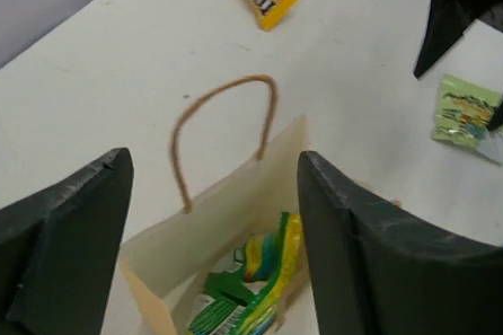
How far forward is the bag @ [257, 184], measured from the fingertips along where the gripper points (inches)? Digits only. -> 3.3
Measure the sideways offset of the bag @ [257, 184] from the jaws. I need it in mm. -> right by 26
